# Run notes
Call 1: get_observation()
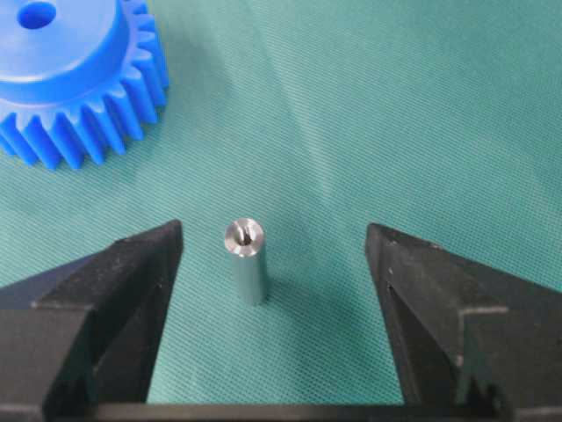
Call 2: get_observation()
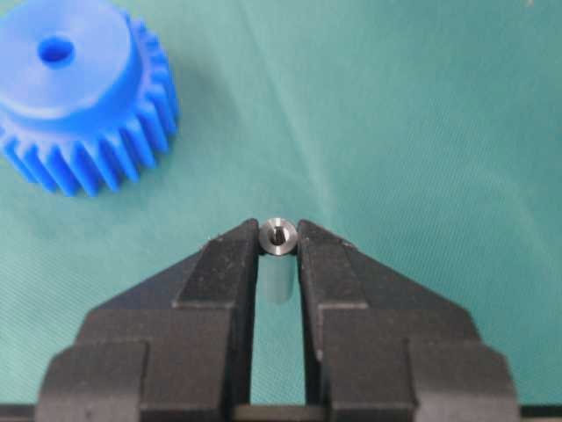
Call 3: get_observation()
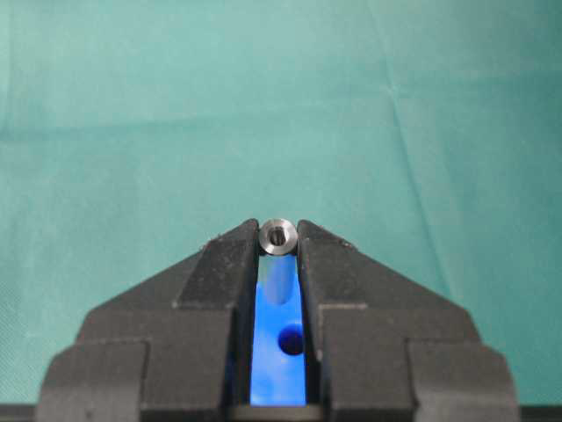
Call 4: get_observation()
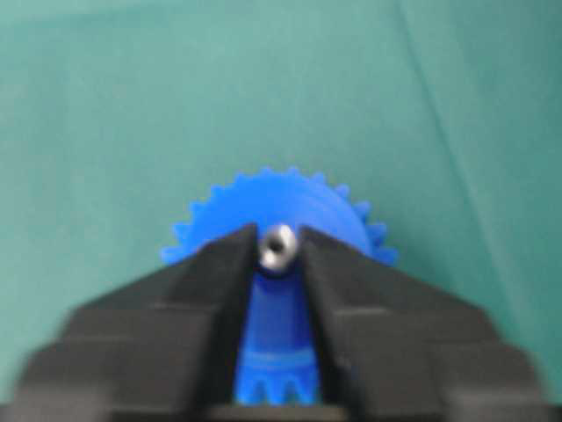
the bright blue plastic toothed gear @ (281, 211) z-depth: 176mm
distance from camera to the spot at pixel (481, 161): 232mm
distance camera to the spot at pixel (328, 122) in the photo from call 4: 243mm
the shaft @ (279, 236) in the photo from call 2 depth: 147mm
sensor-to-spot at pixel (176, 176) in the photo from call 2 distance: 246mm
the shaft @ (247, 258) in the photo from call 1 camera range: 164mm
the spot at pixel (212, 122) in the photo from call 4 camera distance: 245mm
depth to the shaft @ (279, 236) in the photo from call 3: 148mm
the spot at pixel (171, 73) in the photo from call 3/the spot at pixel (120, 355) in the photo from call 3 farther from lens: the spot at pixel (171, 73) in the photo from call 3
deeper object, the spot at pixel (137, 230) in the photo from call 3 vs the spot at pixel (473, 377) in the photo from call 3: the spot at pixel (137, 230) in the photo from call 3
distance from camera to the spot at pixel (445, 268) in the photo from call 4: 214mm
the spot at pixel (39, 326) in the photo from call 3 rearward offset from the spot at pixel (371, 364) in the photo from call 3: 204mm
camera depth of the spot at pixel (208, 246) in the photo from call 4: 128mm
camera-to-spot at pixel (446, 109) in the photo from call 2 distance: 260mm
